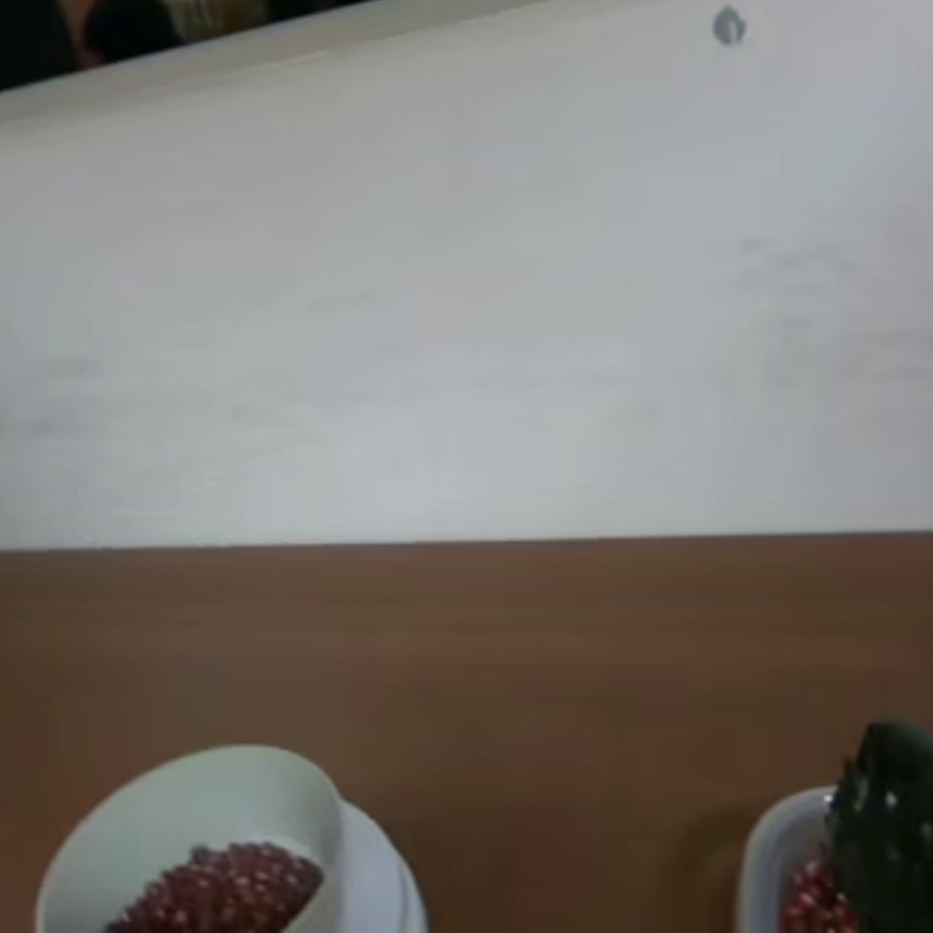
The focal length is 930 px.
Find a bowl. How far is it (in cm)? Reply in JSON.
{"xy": [233, 794], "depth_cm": 41.3}
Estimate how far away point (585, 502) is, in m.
0.680
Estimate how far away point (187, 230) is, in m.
0.689
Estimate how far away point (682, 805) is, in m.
0.443
